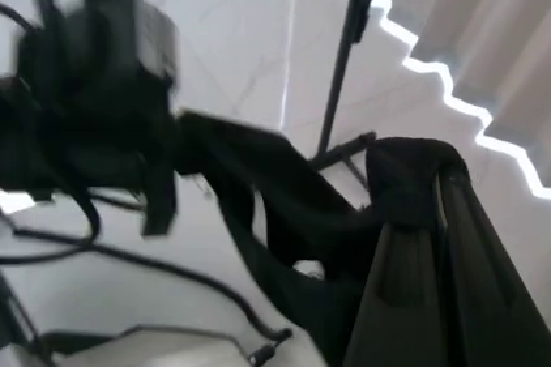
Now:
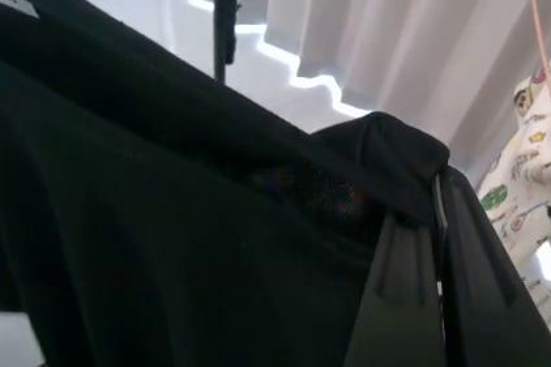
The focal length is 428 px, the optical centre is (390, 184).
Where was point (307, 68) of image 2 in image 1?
[423, 52]
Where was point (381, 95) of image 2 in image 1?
[502, 97]
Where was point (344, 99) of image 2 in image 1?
[456, 93]
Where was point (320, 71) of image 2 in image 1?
[436, 57]
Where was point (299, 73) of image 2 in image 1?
[413, 55]
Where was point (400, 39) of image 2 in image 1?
[538, 36]
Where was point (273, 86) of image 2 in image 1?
[387, 65]
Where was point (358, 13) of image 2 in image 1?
[495, 1]
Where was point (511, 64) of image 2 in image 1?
out of view
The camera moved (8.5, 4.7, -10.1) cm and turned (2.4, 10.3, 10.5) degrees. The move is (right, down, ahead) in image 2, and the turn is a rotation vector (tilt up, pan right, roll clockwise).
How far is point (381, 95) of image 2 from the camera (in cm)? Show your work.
Same point in image 1: (502, 97)
Lens distortion: small
Without the rotation = (502, 97) rotated by (-2.4, -10.3, -10.5) degrees = (407, 106)
Disparity in x = 407 - 381 = 26 px
Pixels from centre = 407 - 390 = 17 px
Depth = (focal length * move right - pixels from centre * move ahead) / disparity = (428 * 8.5 - 17 * (-10.1)) / 26 = (3638 - (-171.7)) / 26 = 3809.7 / 26 = 146.5 cm
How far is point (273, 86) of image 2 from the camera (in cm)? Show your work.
Same point in image 1: (387, 65)
Lens distortion: small
Without the rotation = (387, 65) rotated by (-2.4, -10.3, -10.5) degrees = (290, 91)
Disparity in x = 290 - 273 = 17 px
Pixels from centre = 290 - 390 = -100 px
Depth = (focal length * move right - pixels from centre * move ahead) / disparity = (428 * 8.5 - (-100) * (-10.1)) / 17 = (3638 - 1010) / 17 = 2628 / 17 = 154.6 cm
